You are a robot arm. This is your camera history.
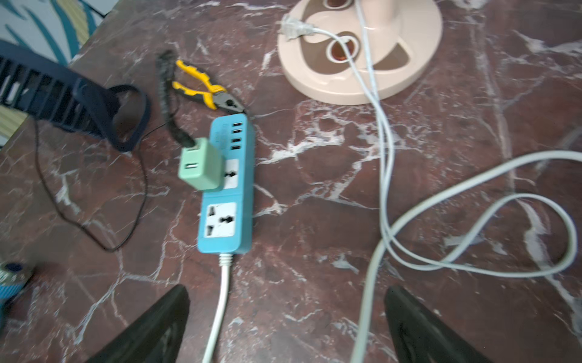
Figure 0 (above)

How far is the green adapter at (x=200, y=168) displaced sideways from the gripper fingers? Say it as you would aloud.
left by eight centimetres
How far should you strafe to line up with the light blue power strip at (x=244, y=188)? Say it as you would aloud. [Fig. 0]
left by five centimetres
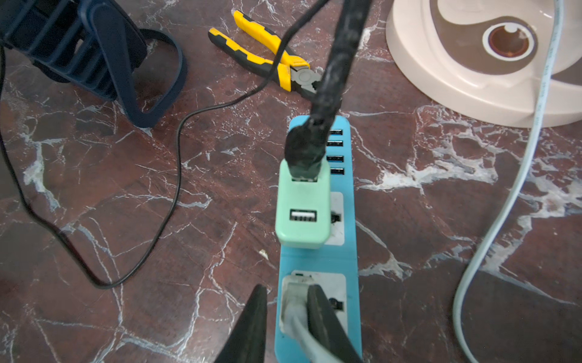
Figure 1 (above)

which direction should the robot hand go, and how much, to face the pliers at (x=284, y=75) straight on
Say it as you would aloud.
left by zero centimetres, up by eight centimetres
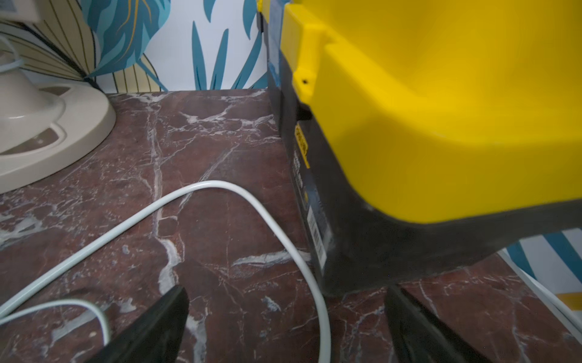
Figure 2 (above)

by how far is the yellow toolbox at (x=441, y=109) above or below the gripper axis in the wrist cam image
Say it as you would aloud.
up by eight centimetres
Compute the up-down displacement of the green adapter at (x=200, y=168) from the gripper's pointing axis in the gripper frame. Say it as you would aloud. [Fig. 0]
up by one centimetre
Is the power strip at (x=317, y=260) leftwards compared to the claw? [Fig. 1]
no
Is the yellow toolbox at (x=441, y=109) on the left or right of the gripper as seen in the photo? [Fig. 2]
right
